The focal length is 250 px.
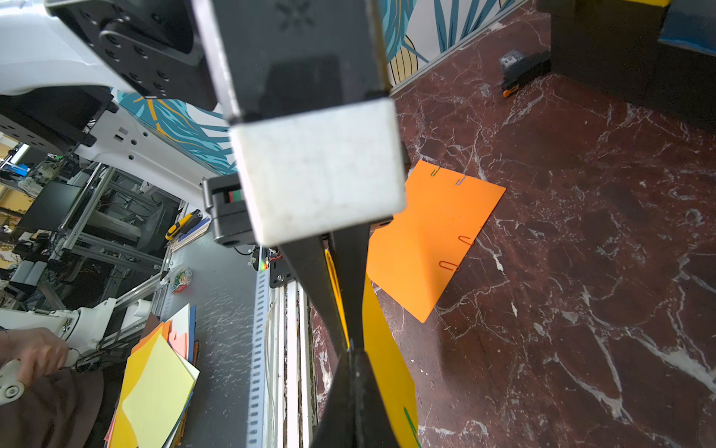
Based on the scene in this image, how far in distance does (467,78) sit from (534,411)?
1.590ft

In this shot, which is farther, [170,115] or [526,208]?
[170,115]

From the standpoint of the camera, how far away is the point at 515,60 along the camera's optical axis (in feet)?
1.348

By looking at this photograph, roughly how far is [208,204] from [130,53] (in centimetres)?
10.4

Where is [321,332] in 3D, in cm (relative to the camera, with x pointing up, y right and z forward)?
(-17.4, -5.0, 42.0)

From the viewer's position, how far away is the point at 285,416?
1.285ft

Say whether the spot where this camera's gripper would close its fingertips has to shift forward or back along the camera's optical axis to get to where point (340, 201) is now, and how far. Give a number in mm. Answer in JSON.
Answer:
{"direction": "back", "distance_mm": 49}

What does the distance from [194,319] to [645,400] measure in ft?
2.301

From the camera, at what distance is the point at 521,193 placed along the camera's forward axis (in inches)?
13.45

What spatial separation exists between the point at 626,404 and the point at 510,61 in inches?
17.42

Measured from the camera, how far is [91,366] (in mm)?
783

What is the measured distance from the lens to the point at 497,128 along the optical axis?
401 mm

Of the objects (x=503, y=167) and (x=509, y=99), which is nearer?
(x=503, y=167)

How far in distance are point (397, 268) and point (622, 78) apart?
1.151 feet

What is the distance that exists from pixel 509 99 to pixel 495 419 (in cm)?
42.0

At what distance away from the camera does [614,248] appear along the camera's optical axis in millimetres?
269

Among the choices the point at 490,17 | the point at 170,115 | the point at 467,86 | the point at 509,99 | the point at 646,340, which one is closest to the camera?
the point at 646,340

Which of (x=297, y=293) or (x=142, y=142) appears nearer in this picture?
(x=142, y=142)

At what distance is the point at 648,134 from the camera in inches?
11.55

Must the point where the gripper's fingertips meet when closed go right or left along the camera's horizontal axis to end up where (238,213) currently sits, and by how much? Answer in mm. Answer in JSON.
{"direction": "left", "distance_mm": 51}

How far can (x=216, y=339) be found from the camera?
54.4 cm

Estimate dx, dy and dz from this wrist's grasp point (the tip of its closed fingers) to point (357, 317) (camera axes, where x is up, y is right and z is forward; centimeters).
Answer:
(0.7, 0.2, 2.5)

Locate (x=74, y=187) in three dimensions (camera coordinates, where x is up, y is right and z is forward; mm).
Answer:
(223, -2046, 1850)

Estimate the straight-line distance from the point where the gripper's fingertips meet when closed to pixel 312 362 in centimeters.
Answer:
36.7

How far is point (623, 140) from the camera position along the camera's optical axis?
30.4 cm

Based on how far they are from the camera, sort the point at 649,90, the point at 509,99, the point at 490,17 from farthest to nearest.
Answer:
the point at 490,17
the point at 509,99
the point at 649,90

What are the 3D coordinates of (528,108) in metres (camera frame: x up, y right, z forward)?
(0.161, 0.273, 0.386)
